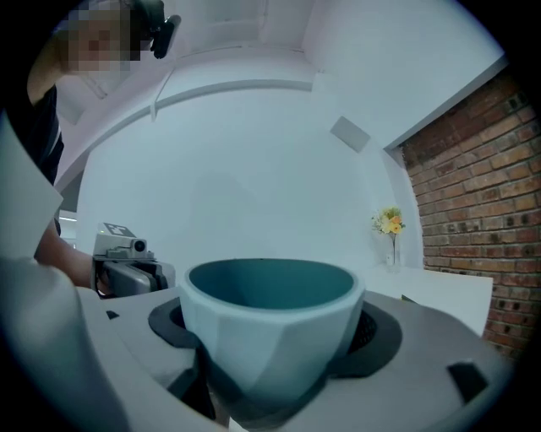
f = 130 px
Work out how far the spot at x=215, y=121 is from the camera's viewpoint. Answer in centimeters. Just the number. 62.0
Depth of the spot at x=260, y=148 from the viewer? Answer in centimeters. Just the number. 61.6
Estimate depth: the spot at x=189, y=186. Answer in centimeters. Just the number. 55.5
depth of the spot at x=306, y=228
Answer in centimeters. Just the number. 58.0
